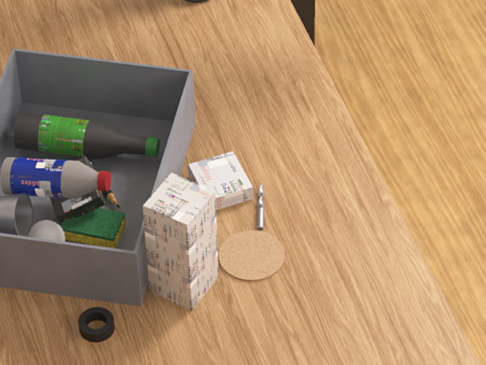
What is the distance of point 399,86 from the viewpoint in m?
4.62

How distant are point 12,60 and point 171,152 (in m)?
0.33

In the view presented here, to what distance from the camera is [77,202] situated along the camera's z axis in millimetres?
3066

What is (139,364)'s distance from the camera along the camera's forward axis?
2917 millimetres

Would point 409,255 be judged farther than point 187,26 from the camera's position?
No

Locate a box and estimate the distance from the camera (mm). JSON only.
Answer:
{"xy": [181, 241], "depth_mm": 2880}

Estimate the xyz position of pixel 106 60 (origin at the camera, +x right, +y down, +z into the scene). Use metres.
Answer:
(-0.220, -0.197, 3.195)

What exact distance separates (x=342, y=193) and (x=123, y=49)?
19.76 inches

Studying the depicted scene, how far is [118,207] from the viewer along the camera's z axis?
3.13 meters

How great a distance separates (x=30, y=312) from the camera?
2990mm

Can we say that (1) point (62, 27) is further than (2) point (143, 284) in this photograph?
Yes

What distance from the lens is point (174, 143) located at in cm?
309.6

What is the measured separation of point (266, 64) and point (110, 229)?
0.47 m

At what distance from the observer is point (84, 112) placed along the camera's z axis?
3280 millimetres

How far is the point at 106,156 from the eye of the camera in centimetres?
318.2

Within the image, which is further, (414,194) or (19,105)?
(414,194)

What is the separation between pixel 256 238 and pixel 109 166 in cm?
28.6

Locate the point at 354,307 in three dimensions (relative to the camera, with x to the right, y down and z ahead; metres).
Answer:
(0.168, 0.189, 2.985)
